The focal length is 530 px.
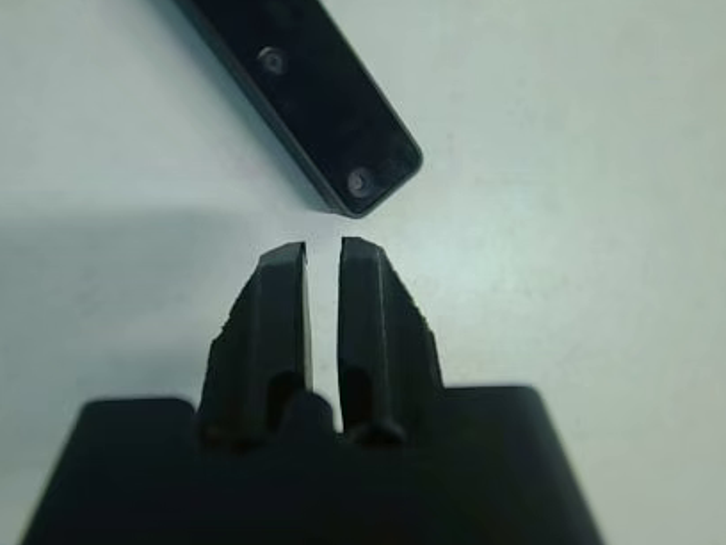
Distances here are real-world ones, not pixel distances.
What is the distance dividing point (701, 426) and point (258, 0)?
214 millimetres

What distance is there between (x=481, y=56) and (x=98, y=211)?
118 mm

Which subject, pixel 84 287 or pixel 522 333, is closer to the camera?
pixel 84 287

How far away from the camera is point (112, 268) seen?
13.5 cm

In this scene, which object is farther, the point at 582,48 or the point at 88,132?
the point at 582,48

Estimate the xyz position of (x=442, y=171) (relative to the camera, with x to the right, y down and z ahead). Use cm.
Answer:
(2.4, -3.0, 16.2)

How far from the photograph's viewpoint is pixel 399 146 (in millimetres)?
139

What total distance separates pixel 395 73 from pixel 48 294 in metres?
0.11

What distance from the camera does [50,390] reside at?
0.437ft

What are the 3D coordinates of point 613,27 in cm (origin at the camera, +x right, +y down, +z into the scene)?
(8.0, -7.8, 17.5)

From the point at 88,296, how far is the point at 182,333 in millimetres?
26

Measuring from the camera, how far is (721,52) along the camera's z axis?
0.19 meters

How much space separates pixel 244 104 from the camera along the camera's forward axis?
141 millimetres

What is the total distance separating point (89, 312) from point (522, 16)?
0.15 metres

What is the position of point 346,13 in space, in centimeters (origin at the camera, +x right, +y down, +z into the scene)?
(-0.5, -7.2, 14.7)

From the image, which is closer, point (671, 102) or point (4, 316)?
point (4, 316)

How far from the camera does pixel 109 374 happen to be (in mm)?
138

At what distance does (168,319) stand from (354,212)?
0.192ft

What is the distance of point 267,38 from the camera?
128 millimetres

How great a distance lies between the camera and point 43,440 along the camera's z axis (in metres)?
0.13

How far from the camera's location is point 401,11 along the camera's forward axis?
0.15m
